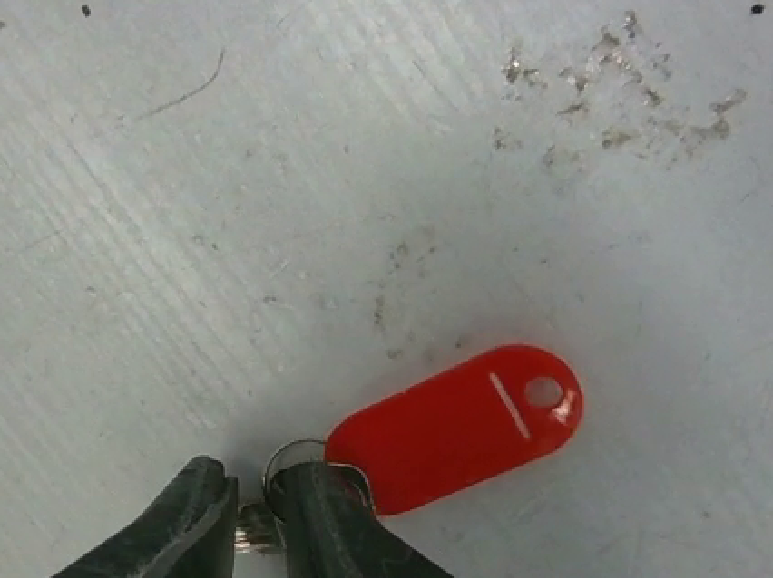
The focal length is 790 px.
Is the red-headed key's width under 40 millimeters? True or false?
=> True.
